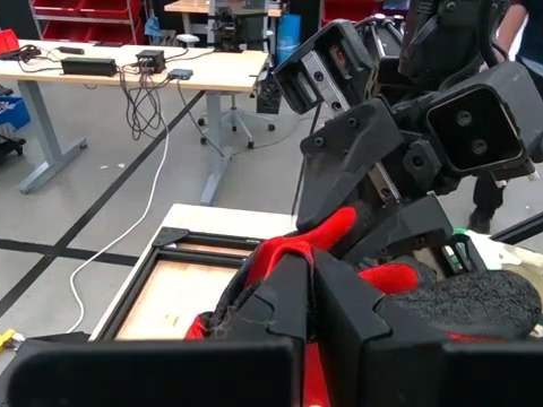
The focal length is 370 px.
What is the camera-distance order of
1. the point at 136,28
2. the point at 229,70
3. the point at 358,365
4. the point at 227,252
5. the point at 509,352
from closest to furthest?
the point at 509,352
the point at 358,365
the point at 227,252
the point at 229,70
the point at 136,28

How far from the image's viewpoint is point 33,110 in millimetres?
2362

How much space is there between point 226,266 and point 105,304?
1.23 meters

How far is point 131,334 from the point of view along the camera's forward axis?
587 millimetres

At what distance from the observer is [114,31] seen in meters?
4.07

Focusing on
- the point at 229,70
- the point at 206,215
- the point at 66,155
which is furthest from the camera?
the point at 66,155

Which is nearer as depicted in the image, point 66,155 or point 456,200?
point 456,200

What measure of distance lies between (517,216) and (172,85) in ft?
7.18

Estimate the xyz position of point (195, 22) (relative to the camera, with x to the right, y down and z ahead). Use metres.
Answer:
(-0.757, -1.801, 3.642)

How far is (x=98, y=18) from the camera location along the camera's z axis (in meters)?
3.99

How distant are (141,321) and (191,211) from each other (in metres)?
0.30

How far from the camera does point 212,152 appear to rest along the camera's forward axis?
287.3cm

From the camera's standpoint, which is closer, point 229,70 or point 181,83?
point 181,83

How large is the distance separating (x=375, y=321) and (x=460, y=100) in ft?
0.56

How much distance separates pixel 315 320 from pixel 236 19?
2.64m

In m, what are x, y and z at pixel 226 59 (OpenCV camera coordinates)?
(-0.268, -0.868, 2.212)

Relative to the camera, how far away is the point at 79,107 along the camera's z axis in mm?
3556

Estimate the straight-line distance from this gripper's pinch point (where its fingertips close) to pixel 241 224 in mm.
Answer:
705

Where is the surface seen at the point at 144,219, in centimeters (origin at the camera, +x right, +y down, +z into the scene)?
(-76.0, 9.9, 219.4)

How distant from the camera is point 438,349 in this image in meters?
0.04

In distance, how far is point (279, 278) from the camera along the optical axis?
8.4 cm

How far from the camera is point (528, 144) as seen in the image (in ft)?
0.60

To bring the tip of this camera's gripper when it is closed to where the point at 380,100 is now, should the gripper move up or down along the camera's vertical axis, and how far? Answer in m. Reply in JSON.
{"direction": "up", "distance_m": 0.074}

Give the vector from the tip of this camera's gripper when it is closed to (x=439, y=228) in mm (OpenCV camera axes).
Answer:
(80, -6, 88)

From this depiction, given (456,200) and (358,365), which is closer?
(358,365)

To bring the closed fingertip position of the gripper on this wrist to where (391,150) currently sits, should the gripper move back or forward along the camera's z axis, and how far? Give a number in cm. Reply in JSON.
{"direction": "forward", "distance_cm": 8.4}

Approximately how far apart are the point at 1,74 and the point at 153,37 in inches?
83.81
